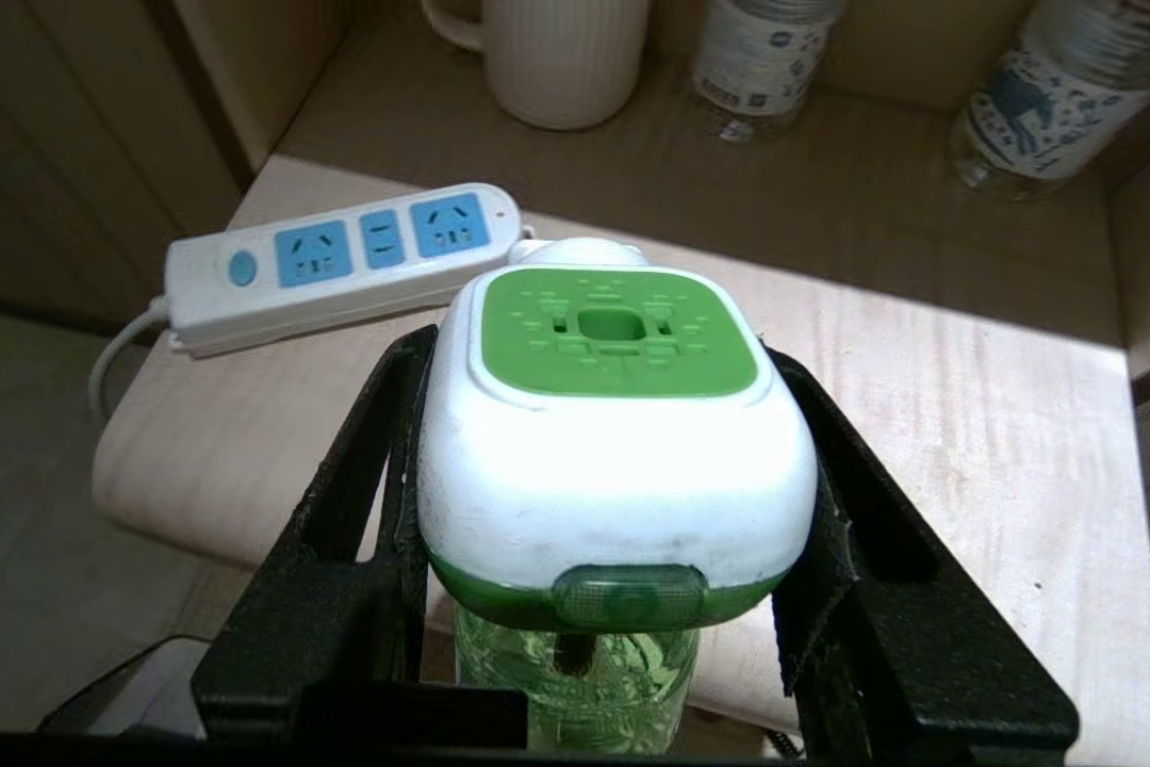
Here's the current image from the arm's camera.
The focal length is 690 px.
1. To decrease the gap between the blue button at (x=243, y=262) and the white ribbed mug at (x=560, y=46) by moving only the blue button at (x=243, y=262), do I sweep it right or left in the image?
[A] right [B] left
A
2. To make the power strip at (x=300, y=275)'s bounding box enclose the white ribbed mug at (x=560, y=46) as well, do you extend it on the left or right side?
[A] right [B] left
A
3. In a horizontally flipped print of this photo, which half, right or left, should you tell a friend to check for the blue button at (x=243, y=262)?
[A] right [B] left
A
